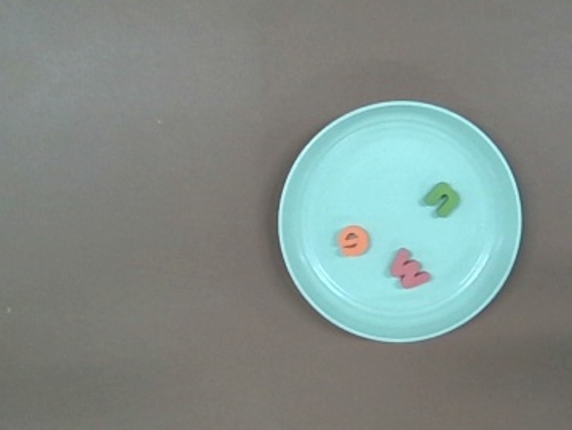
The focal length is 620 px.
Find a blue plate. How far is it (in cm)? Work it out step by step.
Position in the image: (368, 171)
Opposite edges: (314, 306), (485, 136)
Size in pixels = √((485 - 314)² + (306 - 136)²) = 241 px
True size ≈ 19.8 cm
Distance = focal length · true size / size in pixels = 620 · 19.8 / 241 = 50.9 cm
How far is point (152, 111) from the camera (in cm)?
51.5
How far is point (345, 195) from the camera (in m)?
0.522
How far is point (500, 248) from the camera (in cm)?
51.6
